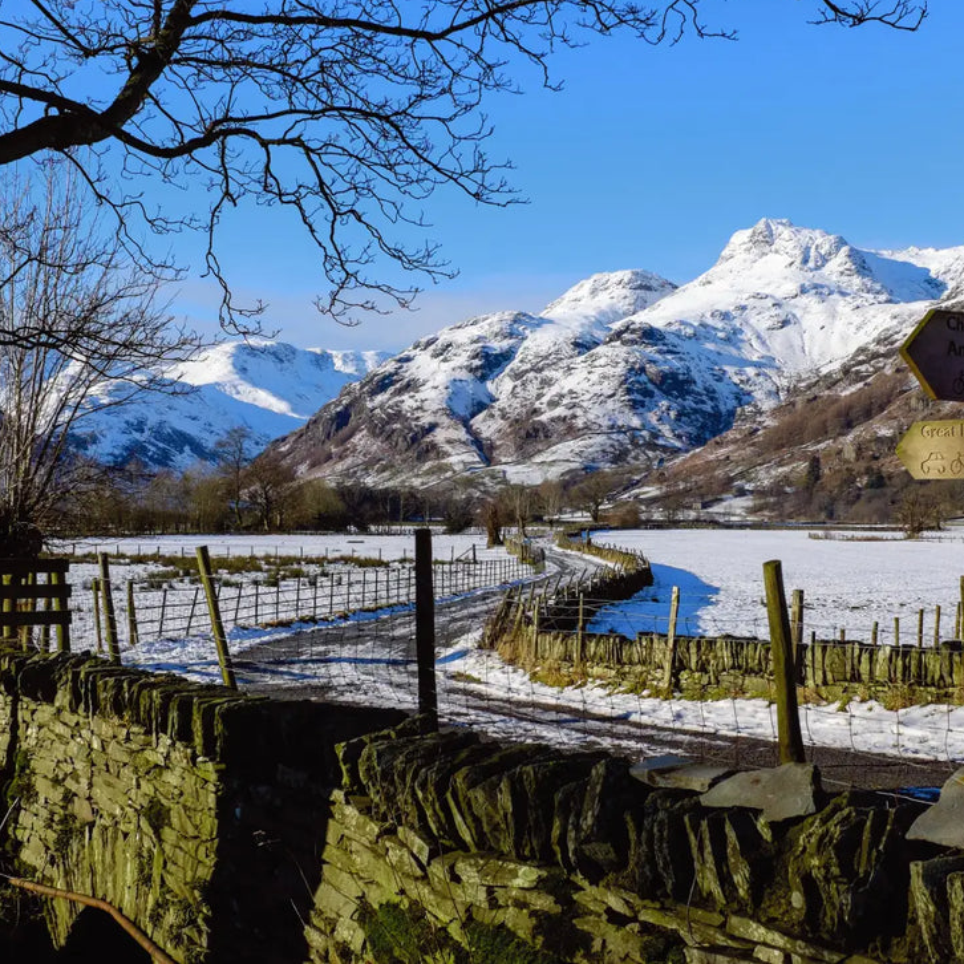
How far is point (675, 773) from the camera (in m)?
3.58
